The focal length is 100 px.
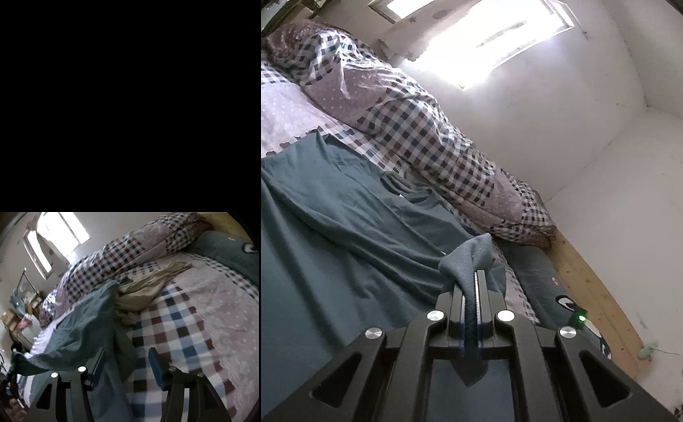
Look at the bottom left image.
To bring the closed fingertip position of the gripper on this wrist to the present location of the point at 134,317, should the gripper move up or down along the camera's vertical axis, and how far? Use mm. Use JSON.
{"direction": "up", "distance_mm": 54}

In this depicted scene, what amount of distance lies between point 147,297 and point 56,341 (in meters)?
0.407

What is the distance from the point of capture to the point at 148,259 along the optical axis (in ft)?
1.766

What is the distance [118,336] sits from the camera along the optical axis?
185mm

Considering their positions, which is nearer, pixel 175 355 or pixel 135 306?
pixel 175 355

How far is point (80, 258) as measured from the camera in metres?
0.912

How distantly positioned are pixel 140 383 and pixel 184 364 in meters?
0.084

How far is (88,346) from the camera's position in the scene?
18.6 cm

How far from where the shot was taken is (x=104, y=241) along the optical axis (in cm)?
78.8

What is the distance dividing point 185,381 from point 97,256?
0.764m

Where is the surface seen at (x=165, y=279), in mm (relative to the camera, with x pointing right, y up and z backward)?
(134, 158, -307)

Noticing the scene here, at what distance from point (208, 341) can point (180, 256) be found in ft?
2.075

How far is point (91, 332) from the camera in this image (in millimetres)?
188

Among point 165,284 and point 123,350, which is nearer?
point 123,350

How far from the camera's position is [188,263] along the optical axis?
326 millimetres

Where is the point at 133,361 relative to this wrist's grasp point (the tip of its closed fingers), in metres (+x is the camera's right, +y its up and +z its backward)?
(0.010, -0.034, -0.052)

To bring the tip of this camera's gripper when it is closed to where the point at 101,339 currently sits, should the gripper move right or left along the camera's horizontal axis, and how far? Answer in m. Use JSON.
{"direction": "left", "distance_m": 0.049}

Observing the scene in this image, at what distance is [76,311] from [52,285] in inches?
54.58

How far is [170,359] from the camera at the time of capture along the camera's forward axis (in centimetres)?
16.1

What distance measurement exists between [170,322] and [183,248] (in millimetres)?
732

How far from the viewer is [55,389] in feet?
0.148

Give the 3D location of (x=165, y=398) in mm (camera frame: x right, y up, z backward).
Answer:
(57, -112, -111)

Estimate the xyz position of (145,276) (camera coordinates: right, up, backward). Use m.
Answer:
(0.078, 0.215, -0.405)

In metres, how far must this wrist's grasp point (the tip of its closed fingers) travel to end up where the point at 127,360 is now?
0.058

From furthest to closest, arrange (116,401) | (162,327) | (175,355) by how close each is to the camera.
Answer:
1. (162,327)
2. (175,355)
3. (116,401)

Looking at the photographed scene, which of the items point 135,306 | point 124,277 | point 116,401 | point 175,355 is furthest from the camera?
point 124,277

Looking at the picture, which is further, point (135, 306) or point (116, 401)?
point (135, 306)
